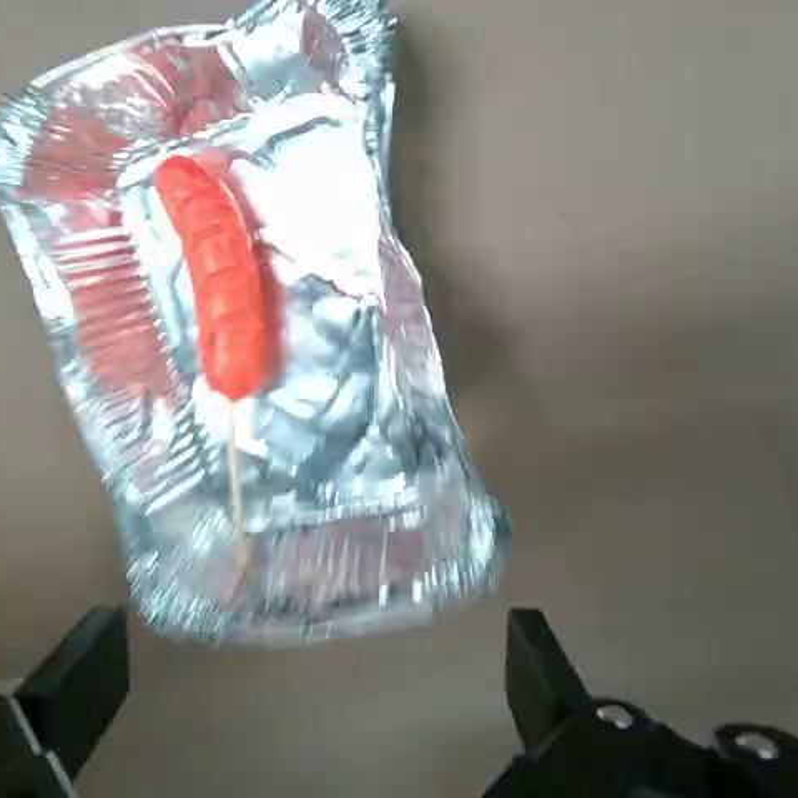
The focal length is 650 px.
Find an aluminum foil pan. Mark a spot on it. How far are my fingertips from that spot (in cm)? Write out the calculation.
Where the fingertips would meet: at (321, 617), depth ≈ 15.6 cm
Aluminum foil pan: at (321, 501), depth ≈ 28.5 cm
Ahead = object depth - fingertip depth = 28.5 - 15.6 = 12.9 cm
Right of the fingertips ≈ -0.7 cm
Down from the fingertips ≈ -1.0 cm
Total distance = √(ahead² + right² + down²) = √(12.9² + (-0.7)² + (-1.0)²) = 13.0 cm
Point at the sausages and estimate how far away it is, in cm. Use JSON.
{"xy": [221, 296], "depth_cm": 26.1}
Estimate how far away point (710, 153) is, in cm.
23.7
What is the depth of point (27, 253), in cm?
23.7
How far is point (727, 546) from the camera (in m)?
0.276
